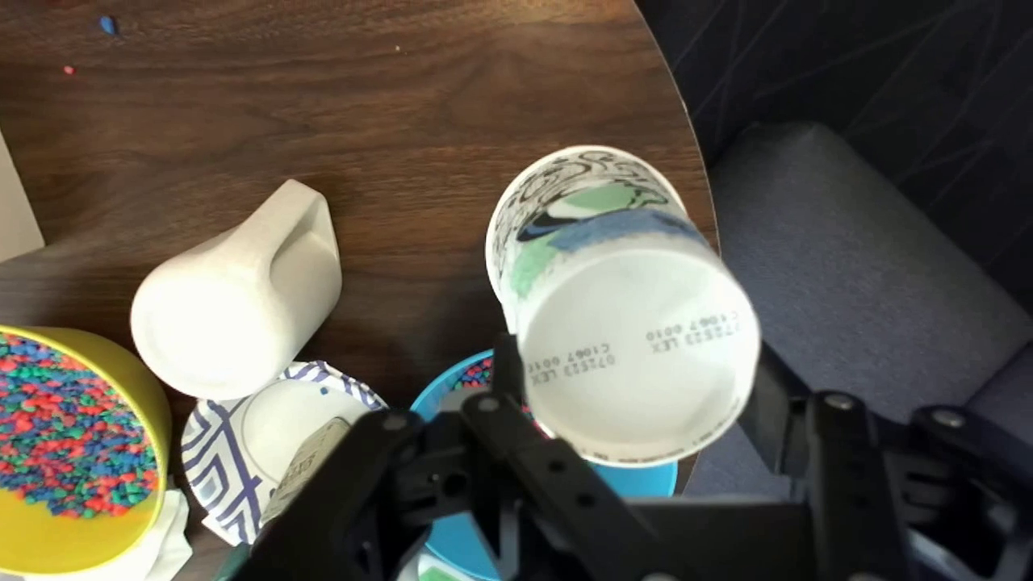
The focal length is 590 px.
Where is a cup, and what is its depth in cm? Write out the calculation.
Position in the image: (629, 313)
Edges: (517, 335), (728, 271)
Size in pixels = sqrt((728 - 517)^2 + (335 - 271)^2) = 220 px
Real size ≈ 5.5 cm
Distance from the camera = focal length * real size / size in pixels = 590 * 5.5 / 220 = 14.8 cm
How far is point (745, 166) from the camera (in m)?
1.16
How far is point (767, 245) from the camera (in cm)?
110.6
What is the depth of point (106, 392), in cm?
37.6
